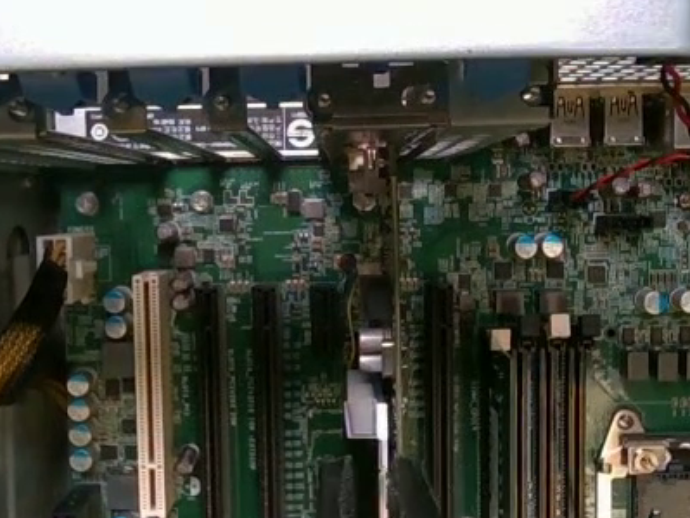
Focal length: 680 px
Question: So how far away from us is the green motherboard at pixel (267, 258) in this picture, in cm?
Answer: About 24.7 centimeters.

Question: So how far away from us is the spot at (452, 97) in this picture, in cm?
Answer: About 13.4 centimeters.

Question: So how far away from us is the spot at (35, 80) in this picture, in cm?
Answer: About 12.0 centimeters.

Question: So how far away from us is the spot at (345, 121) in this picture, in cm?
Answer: About 13.6 centimeters.

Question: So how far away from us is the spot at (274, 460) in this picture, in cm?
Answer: About 24.9 centimeters.

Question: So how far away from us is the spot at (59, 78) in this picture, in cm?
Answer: About 12.0 centimeters.

